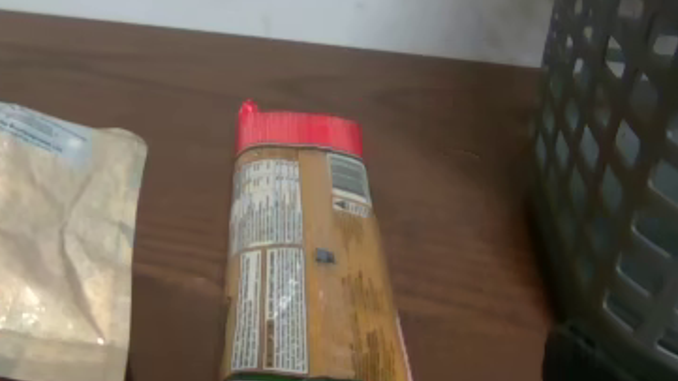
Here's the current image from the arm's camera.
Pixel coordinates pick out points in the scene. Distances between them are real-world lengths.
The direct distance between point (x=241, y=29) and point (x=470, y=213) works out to 31.6 centimetres.
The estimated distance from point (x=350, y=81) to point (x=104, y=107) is 21.9 centimetres.
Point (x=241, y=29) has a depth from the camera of 60.4 centimetres.
